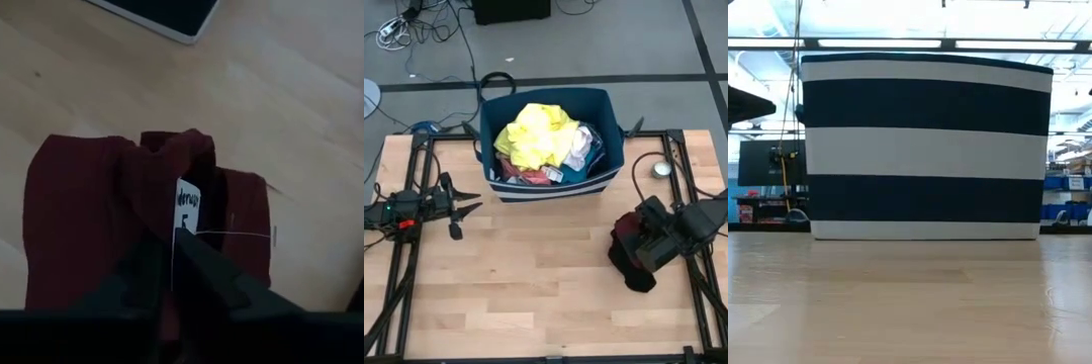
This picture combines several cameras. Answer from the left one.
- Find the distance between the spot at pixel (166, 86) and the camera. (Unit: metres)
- around 0.315 m
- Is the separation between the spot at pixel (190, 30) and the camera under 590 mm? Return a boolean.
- true
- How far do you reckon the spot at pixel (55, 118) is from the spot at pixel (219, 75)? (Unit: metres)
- around 0.162 m
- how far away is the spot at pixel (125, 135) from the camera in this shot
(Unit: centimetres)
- around 30.2 cm
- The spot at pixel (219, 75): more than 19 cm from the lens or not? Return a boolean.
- true
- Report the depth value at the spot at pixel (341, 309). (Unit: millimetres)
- around 313 mm
